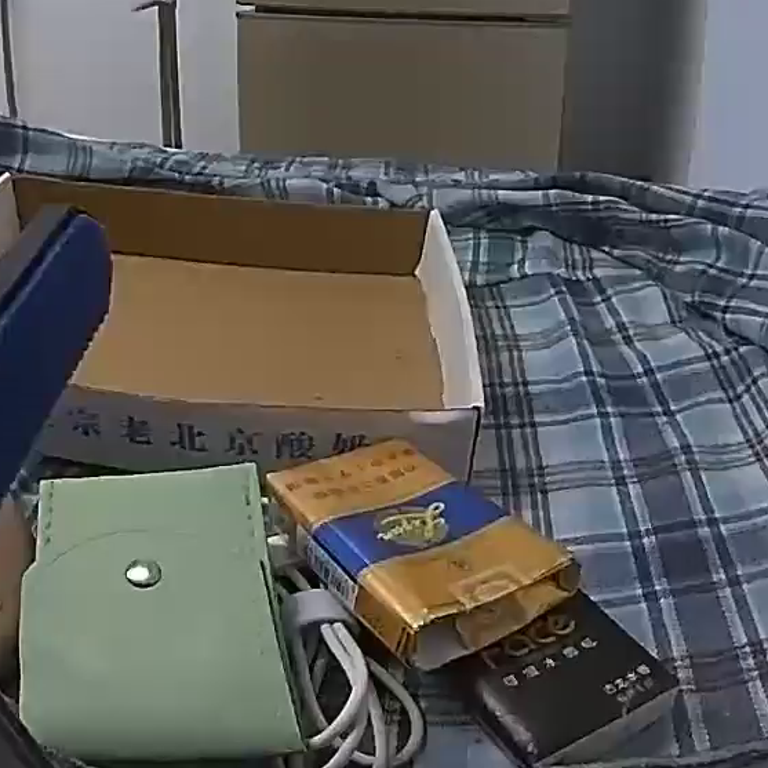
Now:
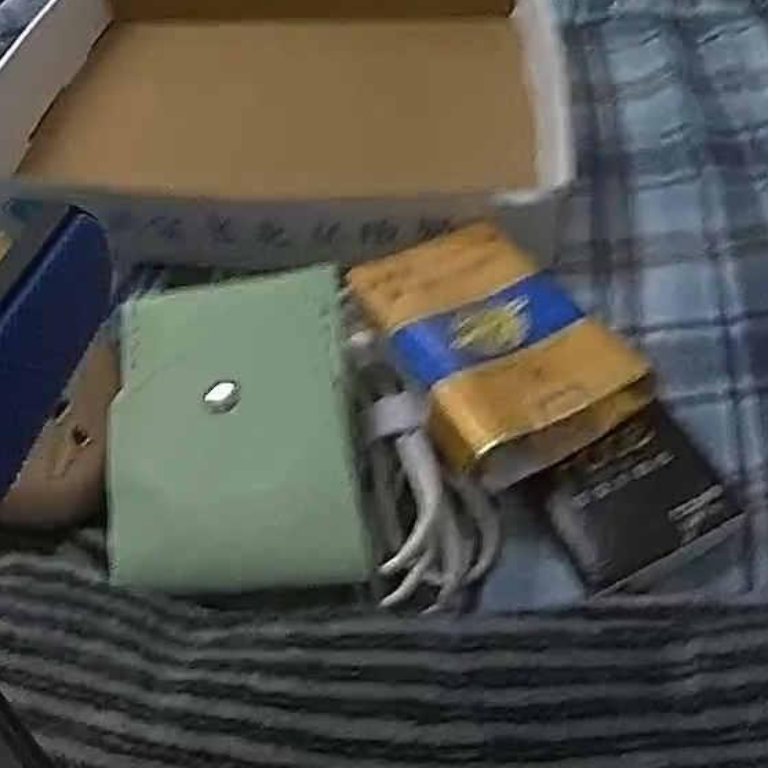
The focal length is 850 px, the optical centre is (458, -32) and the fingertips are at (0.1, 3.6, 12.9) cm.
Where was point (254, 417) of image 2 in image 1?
[175, 595]
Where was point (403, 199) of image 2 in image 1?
[321, 412]
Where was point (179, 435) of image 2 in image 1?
[96, 607]
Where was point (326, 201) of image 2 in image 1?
[245, 409]
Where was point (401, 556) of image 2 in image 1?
[330, 732]
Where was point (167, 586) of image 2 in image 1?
[80, 751]
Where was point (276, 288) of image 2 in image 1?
[198, 478]
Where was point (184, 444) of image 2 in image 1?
[100, 616]
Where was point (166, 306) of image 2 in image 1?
[83, 488]
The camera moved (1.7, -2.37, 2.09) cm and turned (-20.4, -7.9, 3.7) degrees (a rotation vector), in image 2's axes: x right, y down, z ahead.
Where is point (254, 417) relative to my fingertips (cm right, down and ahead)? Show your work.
Match in image 1: (175, 595)
Lens distortion: too large to triangulate
Estimated depth ≈ 20.0 cm
Right of the camera ≈ -5.5 cm
Down from the camera ≈ 12.0 cm
Offset = (right, down, depth) − fingertips = (-5.5, 12.0, 20.0) − (0.1, 3.6, 12.9) = (-5.6, 8.4, 7.1) cm
Is that point where the fingertips would close? no
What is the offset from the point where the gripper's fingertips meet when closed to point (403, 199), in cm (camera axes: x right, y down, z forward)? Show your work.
Match in image 1: (321, 412)
Lens distortion: too large to triangulate
Estimated depth ≈ 26.8 cm
Right of the camera ≈ -1.8 cm
Down from the camera ≈ 7.5 cm
Offset = (right, down, depth) − fingertips = (-1.8, 7.5, 26.8) − (0.1, 3.6, 12.9) = (-1.9, 3.9, 13.9) cm
Is that point where the fingertips would close? no
